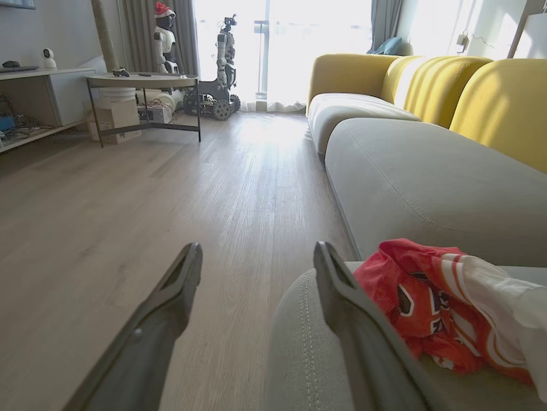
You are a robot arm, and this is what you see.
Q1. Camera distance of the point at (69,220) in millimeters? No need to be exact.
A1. 1164 mm

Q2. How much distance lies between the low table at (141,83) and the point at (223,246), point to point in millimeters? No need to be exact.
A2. 1519 mm

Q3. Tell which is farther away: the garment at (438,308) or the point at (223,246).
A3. The point at (223,246)

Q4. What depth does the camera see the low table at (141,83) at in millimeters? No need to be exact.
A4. 1927 mm

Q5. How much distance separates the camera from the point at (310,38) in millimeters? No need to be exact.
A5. 3483 mm

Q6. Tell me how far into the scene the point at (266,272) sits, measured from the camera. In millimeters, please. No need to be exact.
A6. 953 mm

